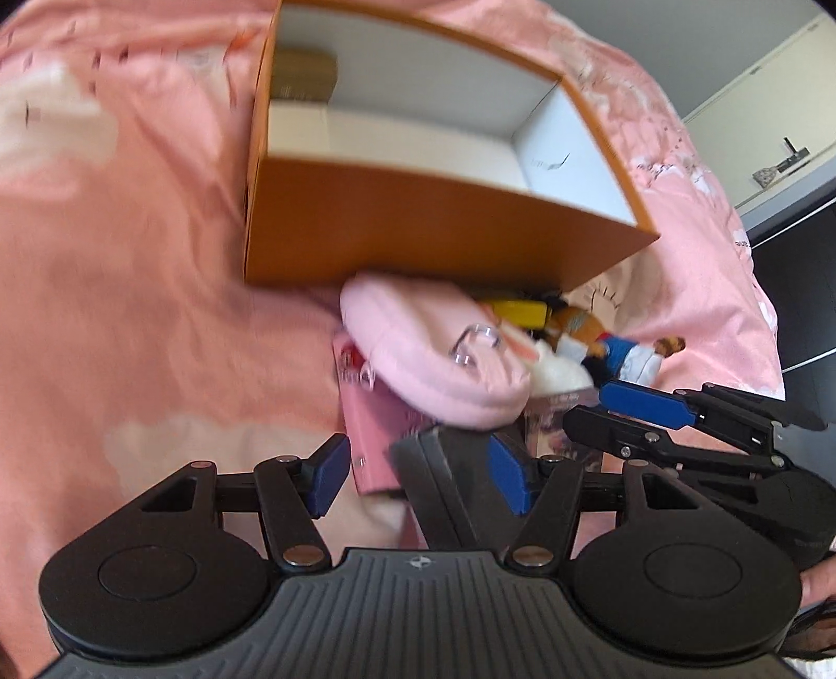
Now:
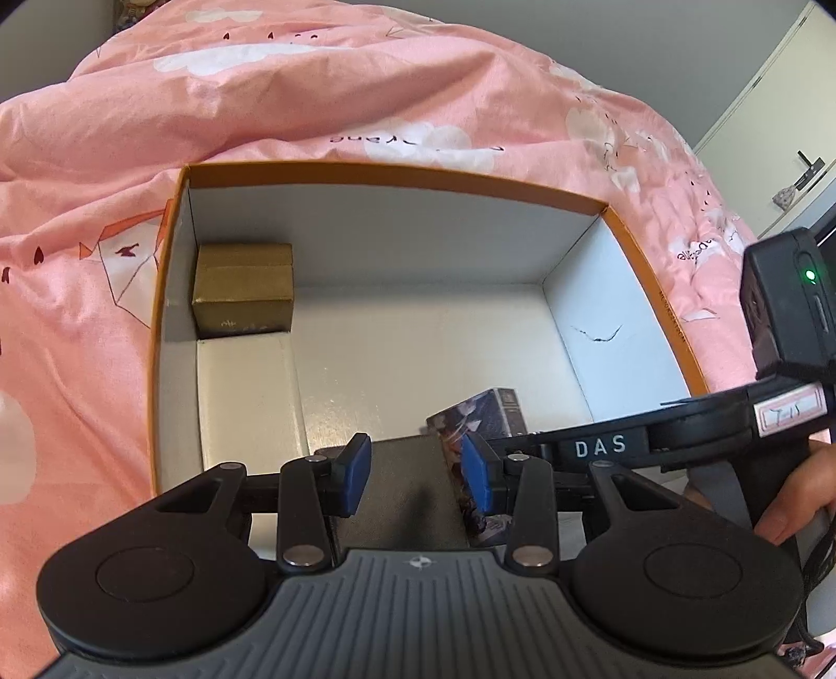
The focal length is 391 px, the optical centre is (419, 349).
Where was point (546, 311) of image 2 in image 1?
[513, 154]
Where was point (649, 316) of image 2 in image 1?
[590, 145]
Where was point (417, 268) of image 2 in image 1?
[417, 98]
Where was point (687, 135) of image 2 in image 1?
[678, 105]
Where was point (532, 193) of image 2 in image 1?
[506, 54]
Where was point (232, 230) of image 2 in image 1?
[298, 40]
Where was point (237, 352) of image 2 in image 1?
[287, 112]
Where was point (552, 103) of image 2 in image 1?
[536, 26]
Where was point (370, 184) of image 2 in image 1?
[398, 25]
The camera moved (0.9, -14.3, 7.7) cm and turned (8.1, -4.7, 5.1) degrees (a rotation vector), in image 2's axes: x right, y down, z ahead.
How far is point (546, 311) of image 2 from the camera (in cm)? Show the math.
In image 1: (513, 154)
Lens distortion: too large to triangulate
Estimated depth ≈ 34.7 cm
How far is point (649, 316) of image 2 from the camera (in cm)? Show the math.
In image 1: (590, 145)
Lens distortion: too large to triangulate
Estimated depth ≈ 24.7 cm
